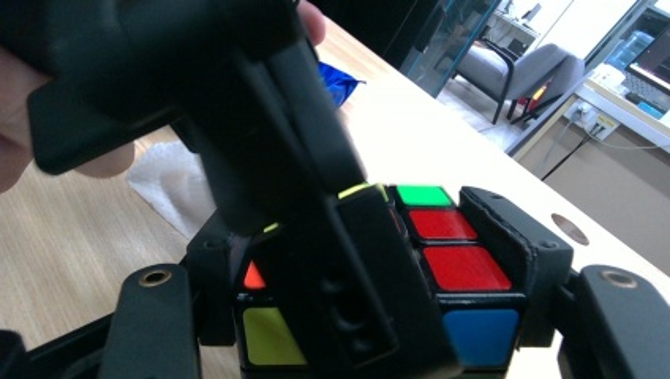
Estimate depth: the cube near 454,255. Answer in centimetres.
Roughly 9.5 cm.
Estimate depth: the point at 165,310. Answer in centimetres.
Roughly 7.0 cm.
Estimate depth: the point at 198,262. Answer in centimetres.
Roughly 8.6 cm.
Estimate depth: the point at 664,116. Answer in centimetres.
Roughly 126.5 cm.
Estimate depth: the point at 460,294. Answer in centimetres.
Roughly 8.3 cm.
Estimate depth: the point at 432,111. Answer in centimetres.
Roughly 50.0 cm.
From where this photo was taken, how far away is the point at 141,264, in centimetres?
Roughly 15.9 cm.
